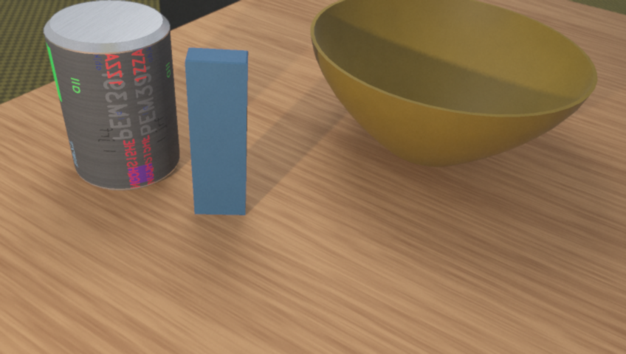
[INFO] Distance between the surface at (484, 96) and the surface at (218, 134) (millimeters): 262
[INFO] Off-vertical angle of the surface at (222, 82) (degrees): 0
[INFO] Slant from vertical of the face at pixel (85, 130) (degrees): 0
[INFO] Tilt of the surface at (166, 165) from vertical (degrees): 0
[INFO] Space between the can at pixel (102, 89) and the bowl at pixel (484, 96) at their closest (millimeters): 98
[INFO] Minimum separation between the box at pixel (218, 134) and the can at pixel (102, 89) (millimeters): 30
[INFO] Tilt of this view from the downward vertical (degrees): 52
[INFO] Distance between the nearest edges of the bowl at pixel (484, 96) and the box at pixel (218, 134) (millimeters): 66
